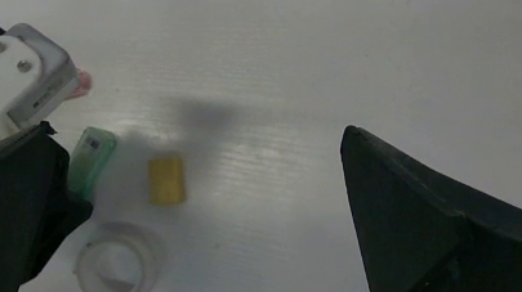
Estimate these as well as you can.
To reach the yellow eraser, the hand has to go left.
